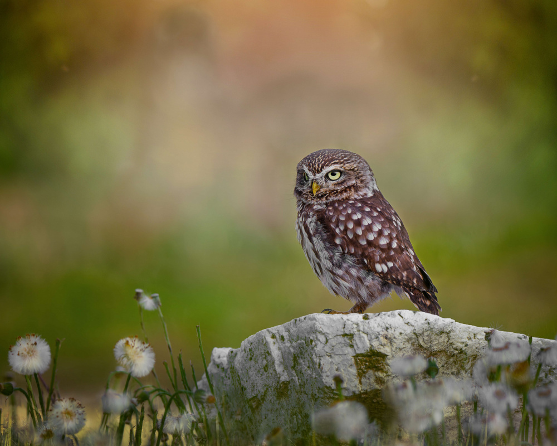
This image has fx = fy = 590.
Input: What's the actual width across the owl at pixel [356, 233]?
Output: 4.0 inches.
